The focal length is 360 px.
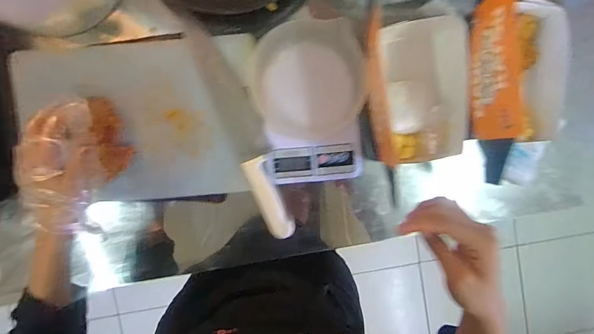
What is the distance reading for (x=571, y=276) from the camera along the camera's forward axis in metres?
1.591

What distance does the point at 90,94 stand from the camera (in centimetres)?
50.4

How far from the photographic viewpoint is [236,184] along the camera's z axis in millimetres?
548

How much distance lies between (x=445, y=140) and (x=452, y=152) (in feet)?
0.071

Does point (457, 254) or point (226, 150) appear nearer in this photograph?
point (457, 254)

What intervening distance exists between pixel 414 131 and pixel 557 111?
0.666ft

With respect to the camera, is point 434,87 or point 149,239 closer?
point 434,87

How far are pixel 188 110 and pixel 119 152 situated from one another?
0.378 ft

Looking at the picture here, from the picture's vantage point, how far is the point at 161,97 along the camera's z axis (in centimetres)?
53.2

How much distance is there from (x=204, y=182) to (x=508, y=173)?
476 millimetres

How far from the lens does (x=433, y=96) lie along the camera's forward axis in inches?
21.24

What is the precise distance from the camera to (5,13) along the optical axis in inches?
17.21

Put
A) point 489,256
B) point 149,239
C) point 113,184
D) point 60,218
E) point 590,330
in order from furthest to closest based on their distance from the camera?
1. point 590,330
2. point 149,239
3. point 113,184
4. point 60,218
5. point 489,256

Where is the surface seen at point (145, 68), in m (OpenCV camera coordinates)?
(-0.220, -0.142, 0.523)

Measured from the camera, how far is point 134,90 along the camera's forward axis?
522 mm

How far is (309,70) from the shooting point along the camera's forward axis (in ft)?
1.649

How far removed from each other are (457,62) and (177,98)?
40.7cm

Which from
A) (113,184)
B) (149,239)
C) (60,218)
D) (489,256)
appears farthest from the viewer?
(149,239)

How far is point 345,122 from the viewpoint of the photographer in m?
0.521

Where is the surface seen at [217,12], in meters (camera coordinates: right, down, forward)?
(-0.115, -0.224, 0.523)

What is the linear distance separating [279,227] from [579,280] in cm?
169.5

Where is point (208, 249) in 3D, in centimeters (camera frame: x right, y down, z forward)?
(-19.2, 18.0, 78.3)
